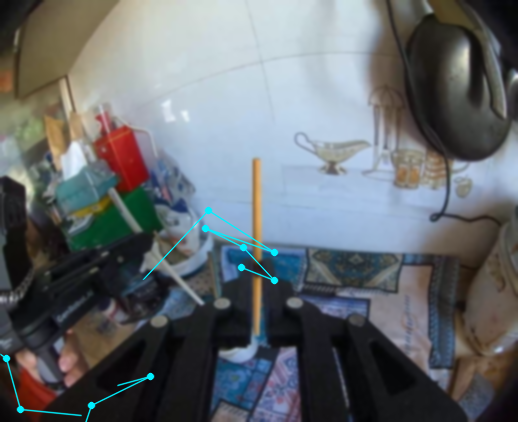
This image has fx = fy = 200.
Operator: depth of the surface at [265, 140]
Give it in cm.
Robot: 35.7
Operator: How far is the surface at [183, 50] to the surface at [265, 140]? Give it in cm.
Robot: 26.6
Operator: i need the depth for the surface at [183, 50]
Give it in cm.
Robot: 28.5
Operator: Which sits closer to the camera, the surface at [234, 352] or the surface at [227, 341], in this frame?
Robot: surface at [227, 341]
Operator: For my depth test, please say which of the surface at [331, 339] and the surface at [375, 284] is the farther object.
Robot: surface at [375, 284]
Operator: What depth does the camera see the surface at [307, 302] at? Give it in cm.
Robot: 7.7
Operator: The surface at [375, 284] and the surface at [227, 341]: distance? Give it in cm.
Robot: 46.4
